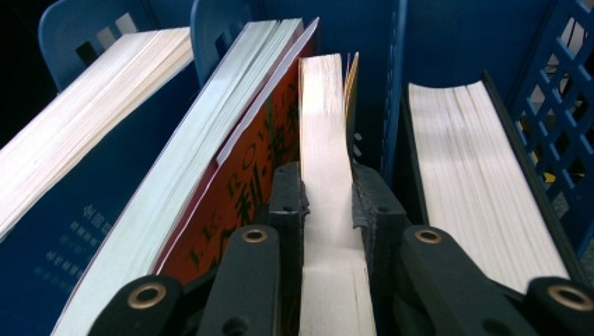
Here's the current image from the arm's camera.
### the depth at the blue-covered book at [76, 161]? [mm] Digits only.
109

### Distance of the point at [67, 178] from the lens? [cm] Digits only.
10.6

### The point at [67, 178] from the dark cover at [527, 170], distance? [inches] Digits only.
6.7

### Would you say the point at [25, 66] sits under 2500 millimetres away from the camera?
yes

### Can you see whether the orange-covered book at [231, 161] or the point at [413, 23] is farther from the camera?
point at [413, 23]

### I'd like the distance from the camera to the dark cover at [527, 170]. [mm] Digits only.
117

